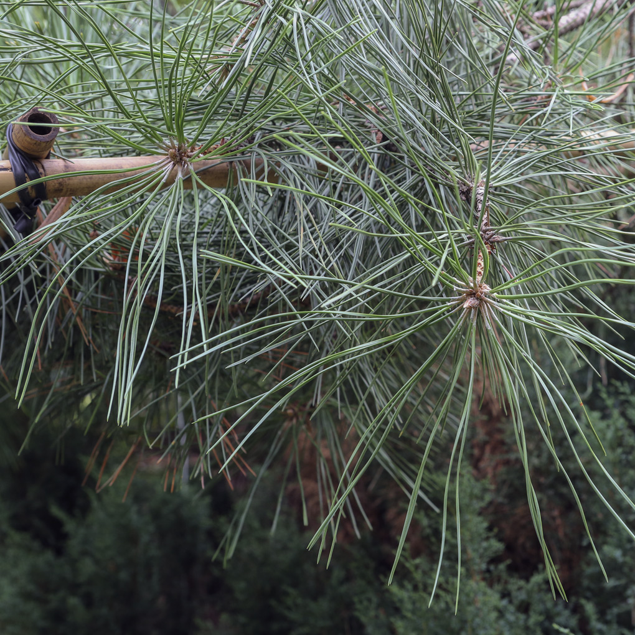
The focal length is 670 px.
Q: How far back from the lens is the black rubber tie at (20, 179)? Answer in centimetres. No need to be exact. Answer in JSON.
A: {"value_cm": 46}
